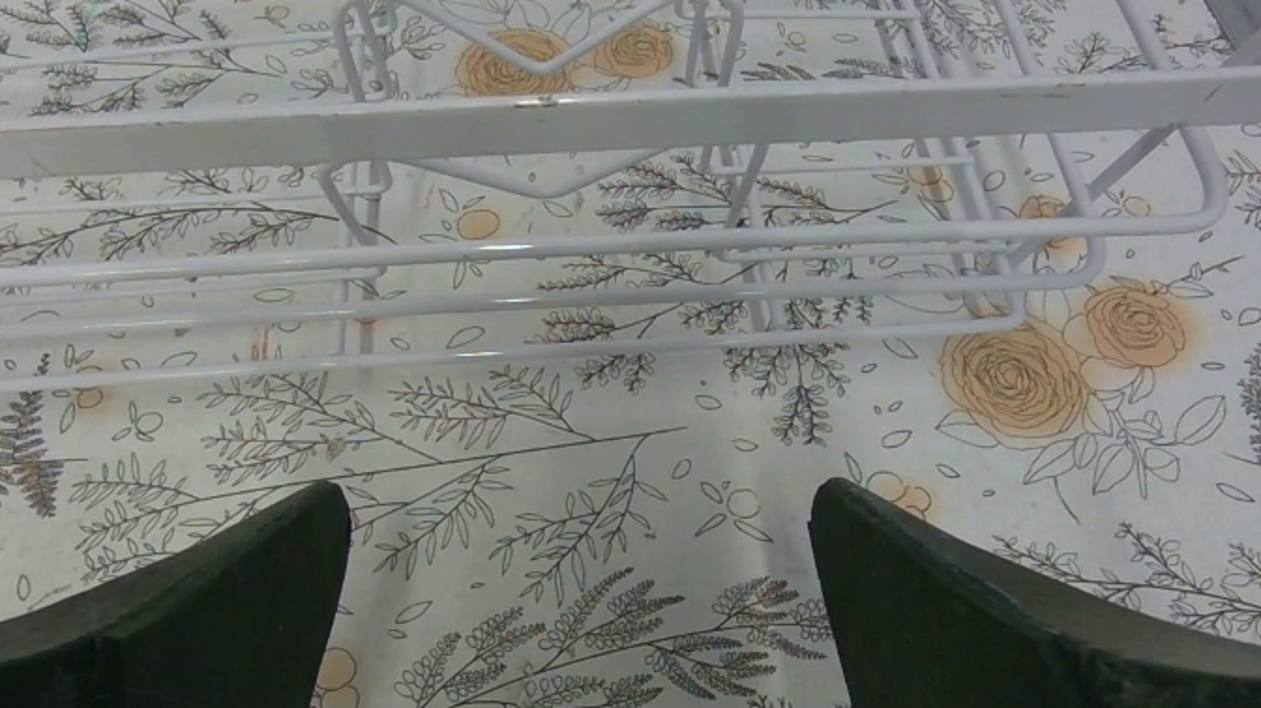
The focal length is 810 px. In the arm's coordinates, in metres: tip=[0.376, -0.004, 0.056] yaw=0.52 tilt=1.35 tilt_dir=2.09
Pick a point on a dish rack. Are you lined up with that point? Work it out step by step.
Dish rack: pixel (103, 160)
Spot straight below the gripper: (583, 574)
Offset right in the image ≈ -0.067 m
Offset up in the image ≈ 0.030 m
Image right, in the arm's axes = (cos(yaw), sin(yaw)) = (cos(0.52), sin(0.52)) = (0.868, 0.497)
Image up, in the arm's axes = (-sin(yaw), cos(yaw)) = (-0.497, 0.868)
Move = offset right × image right + offset up × image up = -0.067 × (0.868, 0.497) + 0.030 × (-0.497, 0.868) = (-0.073, -0.007) m
Target = tip + move = (0.376, -0.004) + (-0.073, -0.007) = (0.303, -0.011) m
Length of the move = √((-0.073)² + (-0.007)²) = 0.073 m
Lined up (within 0.02 m)? 0.073 ≥ 0.02, so no
